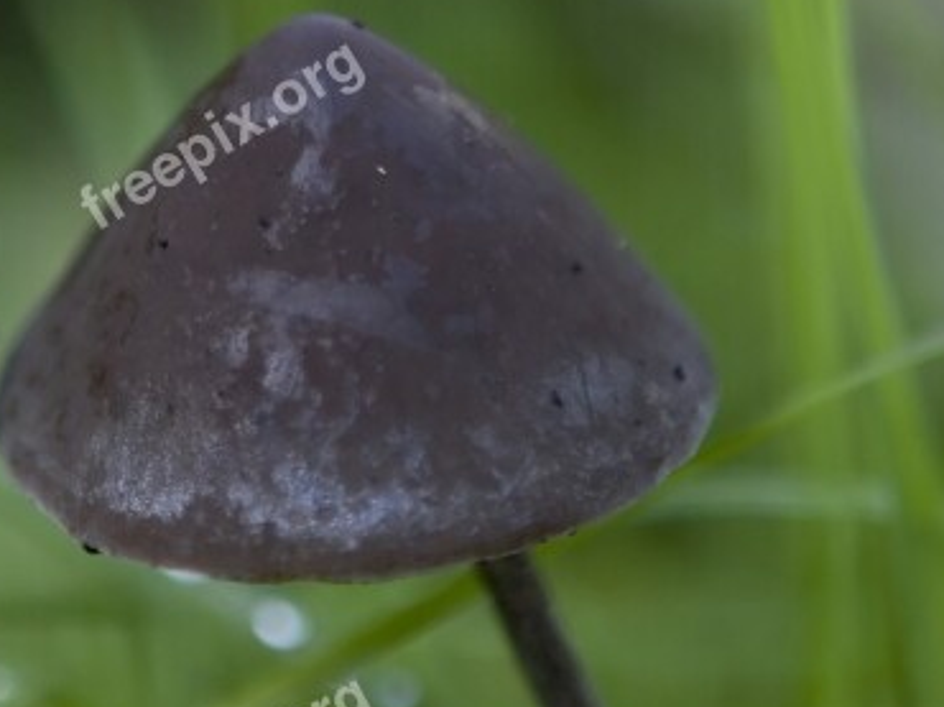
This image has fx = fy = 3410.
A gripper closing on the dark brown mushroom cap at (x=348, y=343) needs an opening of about 2.5 centimetres.
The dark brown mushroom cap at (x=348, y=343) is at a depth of 12.4 centimetres.
